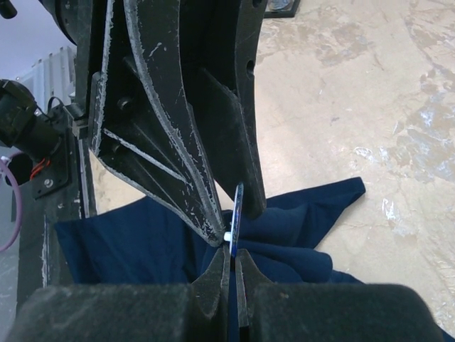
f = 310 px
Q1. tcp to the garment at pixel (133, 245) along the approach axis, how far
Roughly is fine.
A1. 158 mm

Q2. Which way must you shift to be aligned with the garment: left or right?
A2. left

